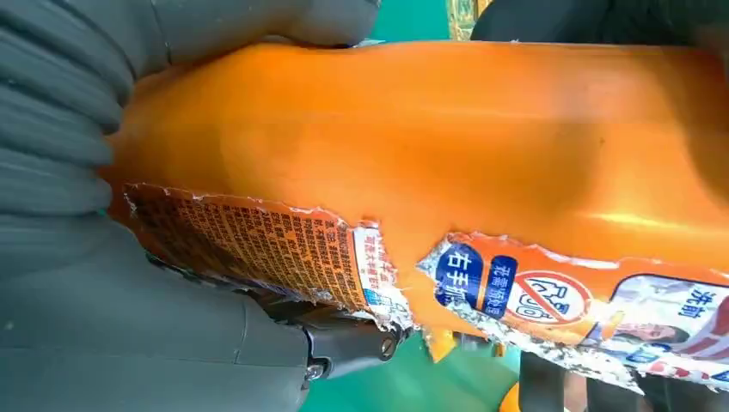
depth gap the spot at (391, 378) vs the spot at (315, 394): 5.7 centimetres
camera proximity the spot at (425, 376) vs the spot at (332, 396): the spot at (332, 396)
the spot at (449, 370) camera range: 47.2 centimetres
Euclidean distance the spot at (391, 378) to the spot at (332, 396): 7.5 centimetres
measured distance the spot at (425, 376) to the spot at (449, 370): 4.3 centimetres
